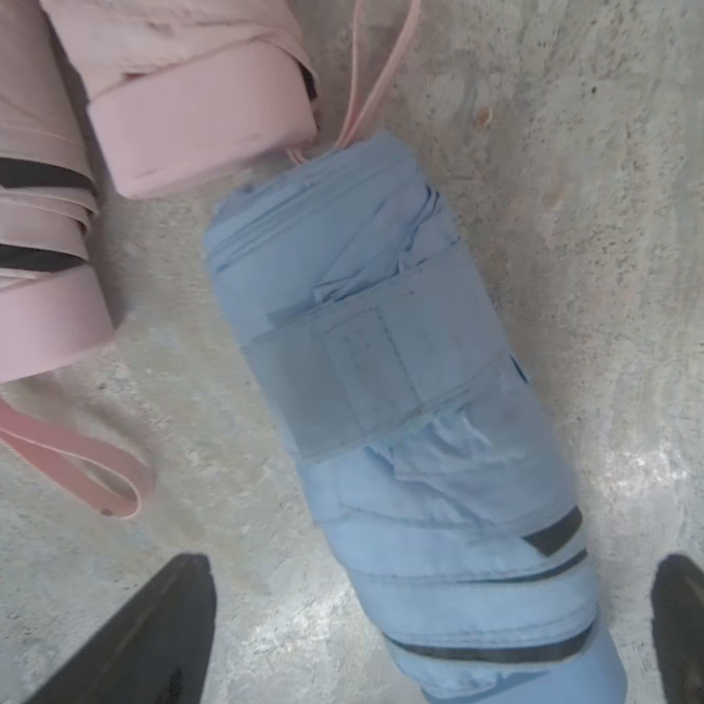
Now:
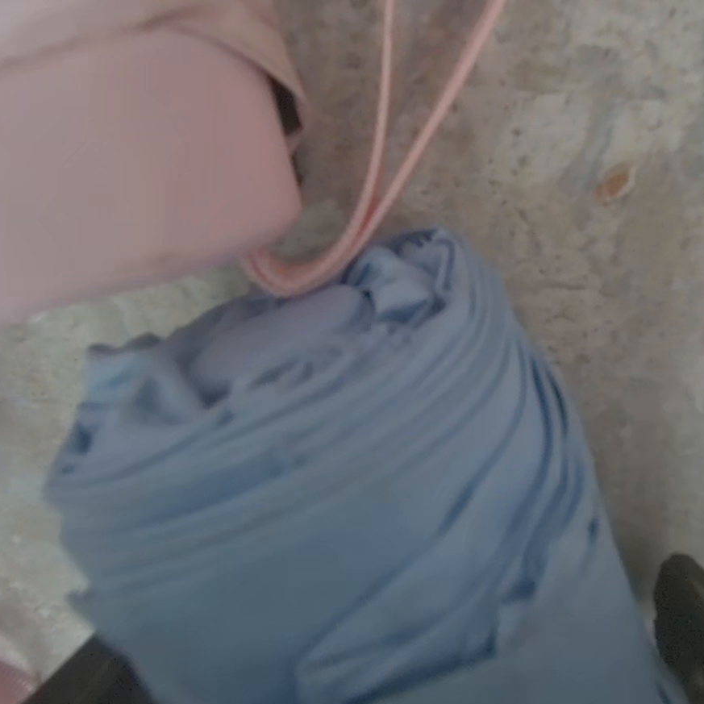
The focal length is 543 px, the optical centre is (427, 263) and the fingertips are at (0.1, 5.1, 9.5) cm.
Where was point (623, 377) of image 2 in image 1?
[502, 230]
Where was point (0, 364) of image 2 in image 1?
[151, 253]
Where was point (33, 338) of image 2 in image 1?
[171, 234]
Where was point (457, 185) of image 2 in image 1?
[399, 126]
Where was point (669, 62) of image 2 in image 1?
[501, 54]
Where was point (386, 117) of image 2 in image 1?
[356, 86]
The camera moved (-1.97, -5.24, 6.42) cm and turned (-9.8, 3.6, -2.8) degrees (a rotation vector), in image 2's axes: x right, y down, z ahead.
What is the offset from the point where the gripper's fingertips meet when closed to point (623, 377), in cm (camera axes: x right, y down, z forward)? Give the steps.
Match in image 1: (502, 230)
Lens distortion: small
Without the rotation = (502, 230) rotated by (9.8, -3.6, 2.8) degrees = (473, 138)
Parallax in y = 138 - 377 = -239 px
Pixels from centre = 138 - 263 = -125 px
Depth = (focal length * move down - pixels from centre * move ahead) / parallax = (543 * (-5.24) - (-125) * 6.42) / (-239) = (-2845.32 - (-802.5)) / (-239) = -2042.82 / (-239) = 8.5 cm
Right of the camera = (x - centre x) * depth / focal length = (623 - 427) * 8.5 / 543 = 3.1 cm
Down from the camera = (y - centre y) * depth / focal length = (377 - 263) * 8.5 / 543 = 1.8 cm
Offset = (right, down, depth) - fingertips = (3.1, 1.8, 8.5) - (0.1, 5.1, 9.5) = (3.0, -3.3, -1.0) cm
Between the fingers? no
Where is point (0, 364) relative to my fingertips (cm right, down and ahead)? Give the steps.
Match in image 1: (151, 253)
Lens distortion: small
Without the rotation = (151, 253) rotated by (9.8, -3.6, 2.8) degrees = (103, 142)
Parallax in y = 142 - 364 = -222 px
Pixels from centre = 142 - 263 = -121 px
Depth = (focal length * move down - pixels from centre * move ahead) / parallax = (543 * (-5.24) - (-121) * 6.42) / (-222) = (-2845.32 - (-776.82)) / (-222) = -2068.5 / (-222) = 9.3 cm
Right of the camera = (x - centre x) * depth / focal length = (0 - 427) * 9.3 / 543 = -7.3 cm
Down from the camera = (y - centre y) * depth / focal length = (364 - 263) * 9.3 / 543 = 1.7 cm
Offset = (right, down, depth) - fingertips = (-7.3, 1.7, 9.3) - (0.1, 5.1, 9.5) = (-7.4, -3.4, -0.2) cm
Between the fingers? no
